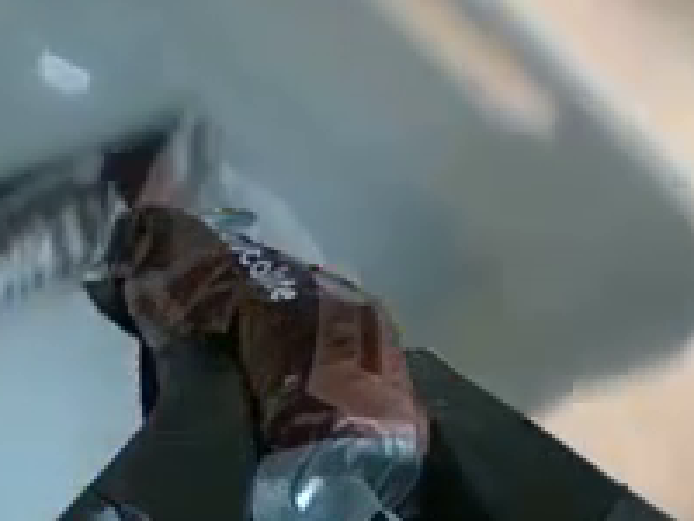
Question: Does the dark brown candy at (268,369) fall at a range of less than 60 mm from the camera?
Answer: No.

Question: Which is the far one, the spot at pixel (85,501) or the grey tray at (275,12)? Tell me briefly.
Answer: Probably the grey tray at (275,12).

Question: How far is the spot at pixel (261,293) from where the picture was taken in millimeters? Tell me briefly.
Answer: 104 mm from the camera.

Question: What distance separates the spot at pixel (39,481) from the camera in millimeters? Tell me briefly.
Answer: Close to 248 mm.

